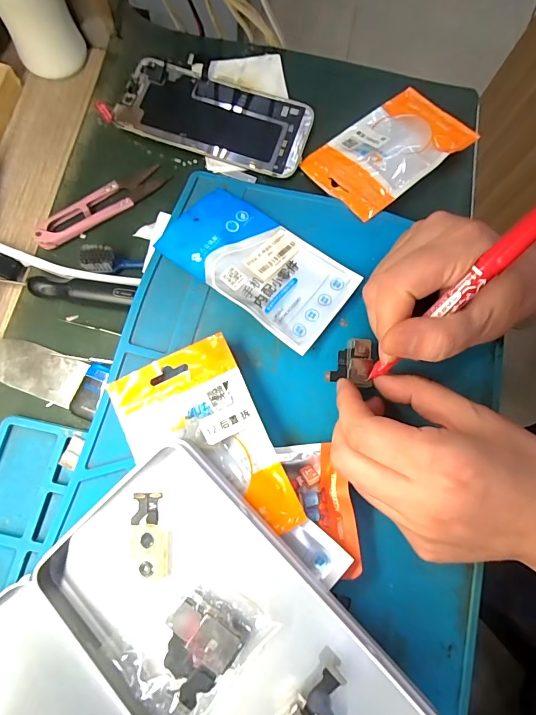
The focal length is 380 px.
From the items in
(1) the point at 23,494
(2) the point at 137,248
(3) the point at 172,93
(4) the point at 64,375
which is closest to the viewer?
(1) the point at 23,494

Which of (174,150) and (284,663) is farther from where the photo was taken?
(174,150)

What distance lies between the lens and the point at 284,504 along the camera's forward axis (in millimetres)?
209

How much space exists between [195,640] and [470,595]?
0.531ft

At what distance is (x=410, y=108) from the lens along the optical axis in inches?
12.17

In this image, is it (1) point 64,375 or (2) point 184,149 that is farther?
(2) point 184,149

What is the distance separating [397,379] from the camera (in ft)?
0.745

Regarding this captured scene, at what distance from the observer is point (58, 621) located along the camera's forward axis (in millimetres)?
189

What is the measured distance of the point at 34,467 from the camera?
22.7cm

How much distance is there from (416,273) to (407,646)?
202mm

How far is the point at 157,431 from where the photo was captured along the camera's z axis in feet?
0.714

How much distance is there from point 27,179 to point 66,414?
178 mm

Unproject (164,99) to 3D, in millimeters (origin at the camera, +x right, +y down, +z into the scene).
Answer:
(-81, -203, 301)

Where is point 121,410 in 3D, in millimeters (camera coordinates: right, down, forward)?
(-84, 31, 222)

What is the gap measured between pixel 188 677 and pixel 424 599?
0.441 ft

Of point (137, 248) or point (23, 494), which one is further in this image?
point (137, 248)

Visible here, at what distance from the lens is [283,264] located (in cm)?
25.6

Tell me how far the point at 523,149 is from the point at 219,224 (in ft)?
2.607

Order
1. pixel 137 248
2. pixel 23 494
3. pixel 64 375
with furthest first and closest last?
pixel 137 248 → pixel 64 375 → pixel 23 494

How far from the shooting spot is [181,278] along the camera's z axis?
246 millimetres

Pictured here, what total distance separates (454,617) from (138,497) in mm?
194

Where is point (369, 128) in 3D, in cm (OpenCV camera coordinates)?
(8.1, -18.2, 30.4)

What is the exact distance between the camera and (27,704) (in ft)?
0.563
